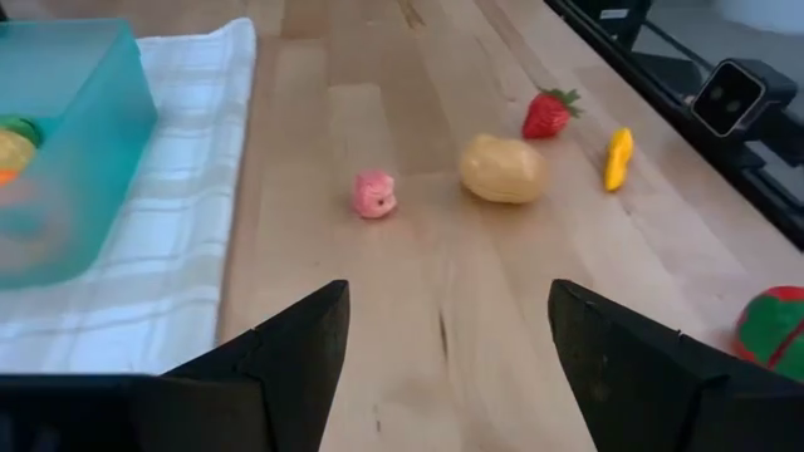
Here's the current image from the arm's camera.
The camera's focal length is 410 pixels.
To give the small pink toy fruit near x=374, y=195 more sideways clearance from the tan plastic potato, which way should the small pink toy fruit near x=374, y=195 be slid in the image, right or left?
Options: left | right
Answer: left
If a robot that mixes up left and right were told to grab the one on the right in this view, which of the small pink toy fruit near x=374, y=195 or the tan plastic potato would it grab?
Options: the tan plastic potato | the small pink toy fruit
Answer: the small pink toy fruit
